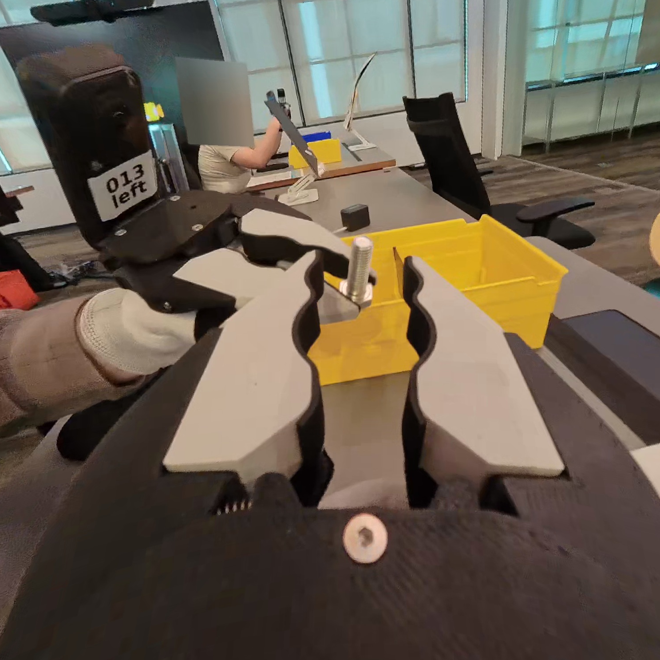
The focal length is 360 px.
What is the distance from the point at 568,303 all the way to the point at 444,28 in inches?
212.40

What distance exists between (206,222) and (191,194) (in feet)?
0.129

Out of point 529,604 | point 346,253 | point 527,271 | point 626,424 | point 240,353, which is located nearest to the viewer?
point 529,604

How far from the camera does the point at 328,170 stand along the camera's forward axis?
1716 mm

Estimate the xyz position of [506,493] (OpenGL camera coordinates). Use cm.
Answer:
(3.0, -2.7, -6.0)

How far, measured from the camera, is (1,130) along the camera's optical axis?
14.199ft

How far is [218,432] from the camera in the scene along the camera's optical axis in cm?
7.3

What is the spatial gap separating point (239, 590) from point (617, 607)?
0.047 m

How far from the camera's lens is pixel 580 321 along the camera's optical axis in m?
0.419

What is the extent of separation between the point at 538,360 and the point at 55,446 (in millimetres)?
496

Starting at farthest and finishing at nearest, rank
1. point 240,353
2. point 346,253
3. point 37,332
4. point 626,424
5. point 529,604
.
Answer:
point 626,424 > point 37,332 > point 346,253 > point 240,353 > point 529,604

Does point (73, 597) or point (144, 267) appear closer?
point (73, 597)

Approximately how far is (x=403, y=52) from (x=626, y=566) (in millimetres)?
5595

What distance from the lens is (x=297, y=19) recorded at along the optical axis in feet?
13.077

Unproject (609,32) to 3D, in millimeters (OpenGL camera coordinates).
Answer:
(3685, 3926, -3972)

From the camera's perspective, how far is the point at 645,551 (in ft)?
0.169

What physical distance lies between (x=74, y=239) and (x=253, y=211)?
5175 millimetres

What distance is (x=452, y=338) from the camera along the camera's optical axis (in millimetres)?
89

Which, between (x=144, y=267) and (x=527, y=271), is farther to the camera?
(x=527, y=271)

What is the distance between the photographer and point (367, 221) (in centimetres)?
100.1

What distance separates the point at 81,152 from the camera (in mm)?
169

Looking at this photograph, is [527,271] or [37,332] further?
[527,271]

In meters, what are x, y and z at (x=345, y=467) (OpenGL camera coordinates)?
(0.016, -0.117, -0.328)
